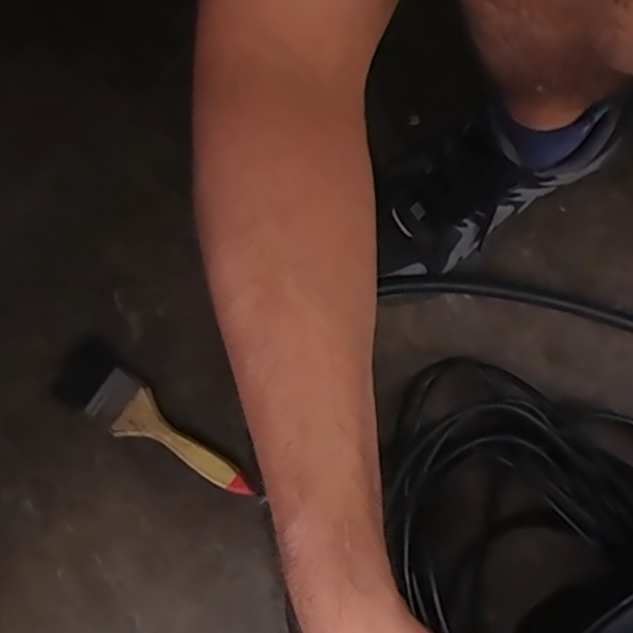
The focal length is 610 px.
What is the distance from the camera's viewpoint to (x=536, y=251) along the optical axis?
0.550 metres

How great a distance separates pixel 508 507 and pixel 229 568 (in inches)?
8.83

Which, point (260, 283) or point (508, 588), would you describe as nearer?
point (260, 283)

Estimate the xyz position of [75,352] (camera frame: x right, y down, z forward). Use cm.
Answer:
(-21.5, 3.2, 55.0)

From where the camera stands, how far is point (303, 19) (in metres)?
0.228

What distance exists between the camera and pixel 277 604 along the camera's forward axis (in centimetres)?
46.2

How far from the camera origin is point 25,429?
52.9 centimetres

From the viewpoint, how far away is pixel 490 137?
0.439 m

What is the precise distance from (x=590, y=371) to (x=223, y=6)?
0.419 m

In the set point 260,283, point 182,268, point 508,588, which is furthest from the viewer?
point 182,268

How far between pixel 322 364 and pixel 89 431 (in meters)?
0.347

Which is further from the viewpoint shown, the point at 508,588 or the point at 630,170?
the point at 630,170

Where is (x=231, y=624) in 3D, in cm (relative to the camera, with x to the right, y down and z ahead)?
(-6.4, 23.2, 46.2)

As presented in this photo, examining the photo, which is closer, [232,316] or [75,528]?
[232,316]

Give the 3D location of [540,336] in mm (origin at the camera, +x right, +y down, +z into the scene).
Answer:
(193, 17, 529)

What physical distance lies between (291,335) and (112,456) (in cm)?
33.4

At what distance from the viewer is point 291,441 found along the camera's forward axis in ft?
0.769

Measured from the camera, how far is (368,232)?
284 millimetres

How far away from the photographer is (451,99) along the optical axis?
61.1cm

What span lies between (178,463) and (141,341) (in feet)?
0.394

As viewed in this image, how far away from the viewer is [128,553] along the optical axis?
47.7 centimetres

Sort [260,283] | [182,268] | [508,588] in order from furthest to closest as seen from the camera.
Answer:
[182,268]
[508,588]
[260,283]

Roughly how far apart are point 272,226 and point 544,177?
11.15 inches
